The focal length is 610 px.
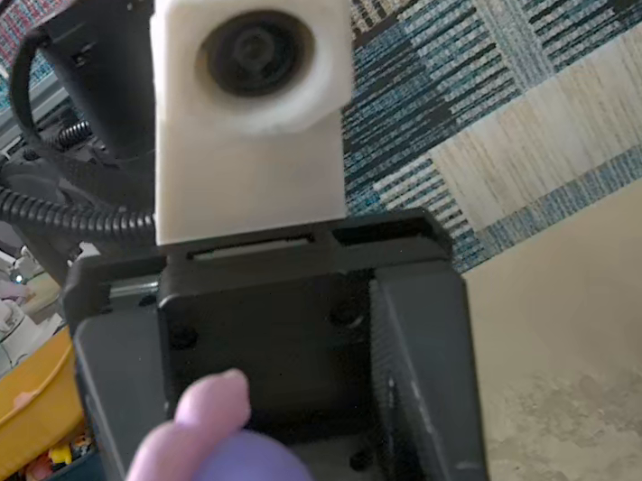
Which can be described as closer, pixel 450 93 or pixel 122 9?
pixel 122 9

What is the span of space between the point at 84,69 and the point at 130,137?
2.6 cm

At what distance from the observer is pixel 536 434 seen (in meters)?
0.479

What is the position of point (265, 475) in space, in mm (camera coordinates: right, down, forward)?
(-8, 30, 88)

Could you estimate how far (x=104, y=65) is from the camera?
18.7cm

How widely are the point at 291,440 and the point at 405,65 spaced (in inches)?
21.30

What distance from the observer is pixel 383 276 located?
14.8 centimetres

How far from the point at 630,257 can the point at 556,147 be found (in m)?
0.171

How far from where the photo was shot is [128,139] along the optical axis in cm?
20.2

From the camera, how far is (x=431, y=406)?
12.6cm

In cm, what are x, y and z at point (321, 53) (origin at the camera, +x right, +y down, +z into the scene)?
(-0.1, -3.4, 11.6)

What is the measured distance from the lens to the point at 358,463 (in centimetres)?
17.0

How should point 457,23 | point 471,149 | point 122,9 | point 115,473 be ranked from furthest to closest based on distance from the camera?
point 471,149, point 457,23, point 122,9, point 115,473

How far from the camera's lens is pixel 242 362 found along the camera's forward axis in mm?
155

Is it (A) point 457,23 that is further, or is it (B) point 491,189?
(B) point 491,189

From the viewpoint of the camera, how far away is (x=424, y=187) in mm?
711

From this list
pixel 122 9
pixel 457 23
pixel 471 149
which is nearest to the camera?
pixel 122 9

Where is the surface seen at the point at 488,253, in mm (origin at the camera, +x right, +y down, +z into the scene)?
(187, 10, 746)

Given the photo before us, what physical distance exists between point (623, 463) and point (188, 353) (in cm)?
36.7

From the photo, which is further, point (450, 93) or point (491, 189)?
point (491, 189)

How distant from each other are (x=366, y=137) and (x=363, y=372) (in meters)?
0.539

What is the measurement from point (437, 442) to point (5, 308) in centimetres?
136.1

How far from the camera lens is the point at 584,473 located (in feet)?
1.432
